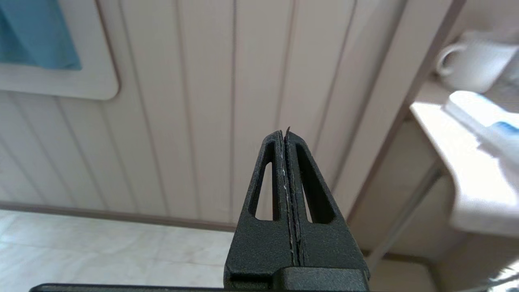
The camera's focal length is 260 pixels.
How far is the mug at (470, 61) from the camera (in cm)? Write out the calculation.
Actual span ≈ 11.6 cm
Edge pixels: (452, 88), (488, 37)
Apparent span = √((488 − 452)² + (88 − 37)²) = 62 px
Distance from the camera = focal length × actual span ÷ apparent span = 260 × 11.6 ÷ 62 = 48.6 cm
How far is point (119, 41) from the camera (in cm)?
58.9
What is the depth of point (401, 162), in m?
0.728
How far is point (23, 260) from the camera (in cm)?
89.2
